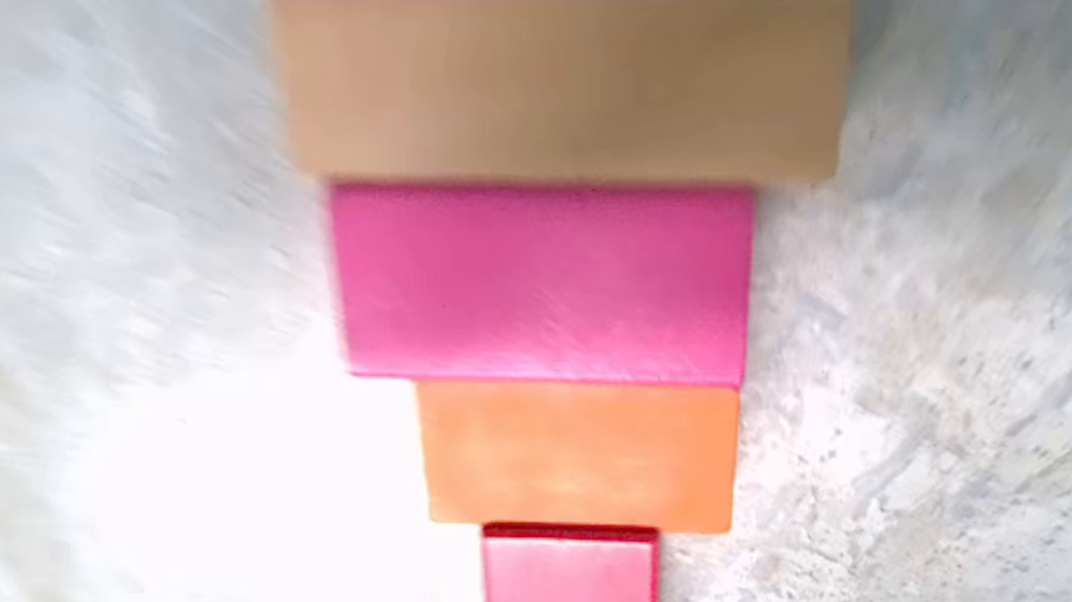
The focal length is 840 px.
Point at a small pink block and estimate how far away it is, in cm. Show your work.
Location: (489, 284)
Edge pixels: (339, 282), (748, 288)
Size in the image = √((748 - 339)² + (288 - 282)²) = 409 px
Real size ≈ 5.6 cm
Depth = focal length · real size / size in the image = 840 · 5.6 / 409 = 11.5 cm
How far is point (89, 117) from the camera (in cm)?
12.5
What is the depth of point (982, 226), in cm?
12.6
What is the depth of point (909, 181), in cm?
12.4
